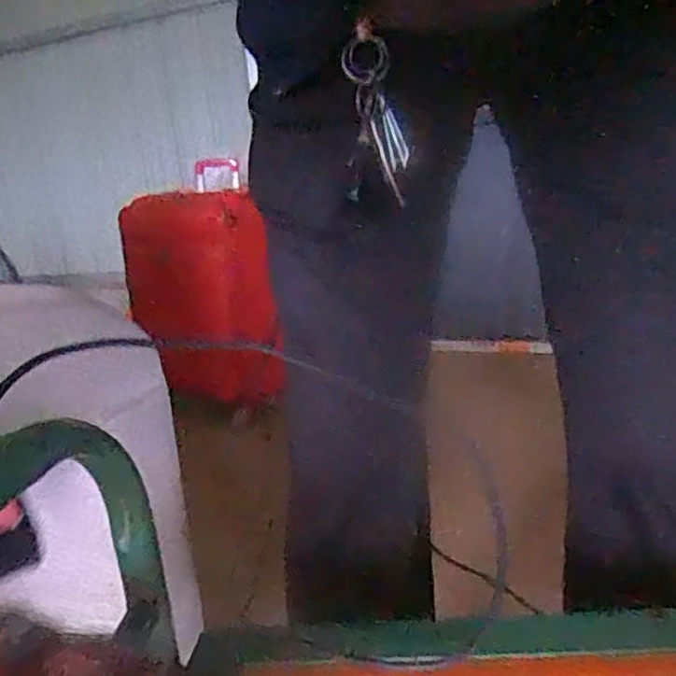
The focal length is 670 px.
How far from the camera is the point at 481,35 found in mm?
553

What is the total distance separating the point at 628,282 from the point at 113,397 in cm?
47.8

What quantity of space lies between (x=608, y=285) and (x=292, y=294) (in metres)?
0.262

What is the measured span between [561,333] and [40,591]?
440mm

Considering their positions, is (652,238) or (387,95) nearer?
(387,95)

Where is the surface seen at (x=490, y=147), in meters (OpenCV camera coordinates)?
(0.132, -0.165, 0.582)

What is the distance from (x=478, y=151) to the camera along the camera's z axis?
58.5 cm

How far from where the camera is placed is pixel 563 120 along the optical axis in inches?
22.12

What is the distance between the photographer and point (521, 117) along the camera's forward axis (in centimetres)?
57.1

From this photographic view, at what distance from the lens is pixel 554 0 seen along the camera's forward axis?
1.751ft

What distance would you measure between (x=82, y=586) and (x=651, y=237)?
0.473 meters

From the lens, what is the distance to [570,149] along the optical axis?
1.848 feet

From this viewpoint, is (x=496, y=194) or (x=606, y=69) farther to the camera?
(x=496, y=194)

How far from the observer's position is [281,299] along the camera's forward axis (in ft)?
1.837

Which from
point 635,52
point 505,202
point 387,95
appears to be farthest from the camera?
point 505,202

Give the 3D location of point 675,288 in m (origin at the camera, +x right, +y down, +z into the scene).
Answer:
(0.264, -0.038, 0.526)

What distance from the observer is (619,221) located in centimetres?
55.2

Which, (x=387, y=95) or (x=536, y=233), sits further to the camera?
(x=536, y=233)

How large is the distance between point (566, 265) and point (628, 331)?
0.076 m

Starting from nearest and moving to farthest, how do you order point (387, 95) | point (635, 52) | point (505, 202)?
point (387, 95)
point (635, 52)
point (505, 202)

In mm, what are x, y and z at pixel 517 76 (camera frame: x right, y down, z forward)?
(150, -219, 562)

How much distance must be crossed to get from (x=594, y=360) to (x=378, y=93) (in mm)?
282

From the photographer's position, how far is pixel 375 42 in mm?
470
